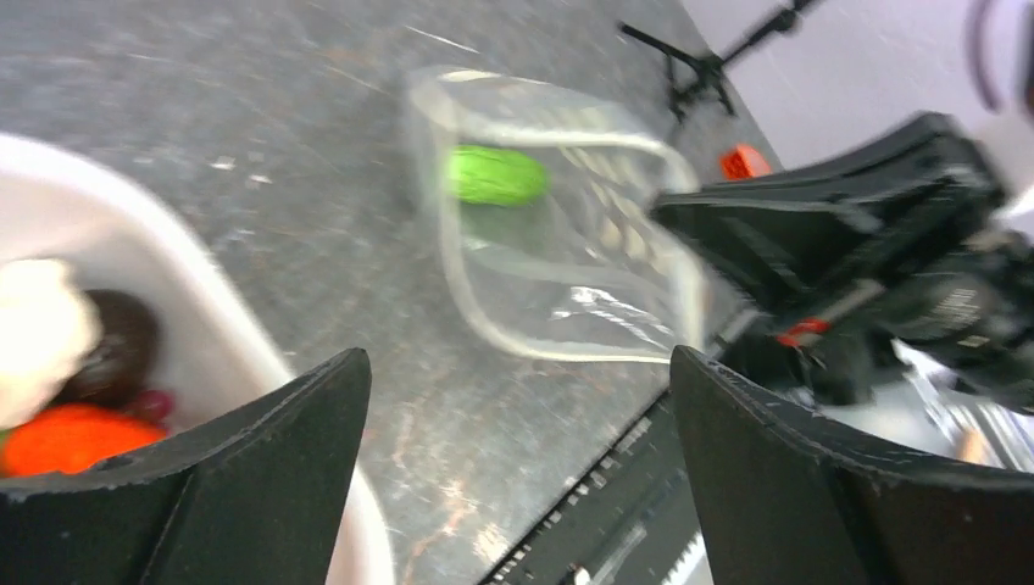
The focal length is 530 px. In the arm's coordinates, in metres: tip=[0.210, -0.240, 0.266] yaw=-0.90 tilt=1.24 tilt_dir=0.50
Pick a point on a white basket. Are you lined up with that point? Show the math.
White basket: at (81, 216)
Spot straight below the gripper: (357, 425)
Gap right in the picture ≈ -0.141 m
Gap up in the picture ≈ 0.071 m
Picture right, in the arm's axes = (cos(yaw), sin(yaw)) = (cos(-0.90), sin(-0.90)) = (0.622, -0.783)
Picture up, in the arm's axes = (-sin(yaw), cos(yaw)) = (0.783, 0.622)
Move = gap right × picture right + gap up × picture up = -0.141 × (0.622, -0.783) + 0.071 × (0.783, 0.622) = (-0.032, 0.155) m
Target = tip + move = (0.210, -0.240) + (-0.032, 0.155) = (0.178, -0.085) m
Distance to move = √((-0.032)² + 0.155²) = 0.158 m
Lined up (within 0.02 m)? 0.158 ≥ 0.02, so no
